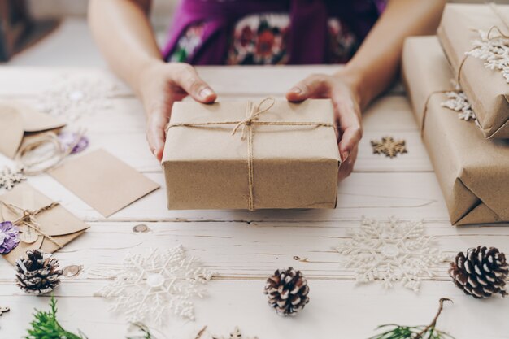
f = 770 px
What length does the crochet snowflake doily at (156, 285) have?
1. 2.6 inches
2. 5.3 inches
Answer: 2. 5.3 inches
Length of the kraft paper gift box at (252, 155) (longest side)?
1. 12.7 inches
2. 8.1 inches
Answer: 2. 8.1 inches
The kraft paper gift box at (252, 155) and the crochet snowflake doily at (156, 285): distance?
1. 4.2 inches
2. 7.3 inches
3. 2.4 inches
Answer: 2. 7.3 inches
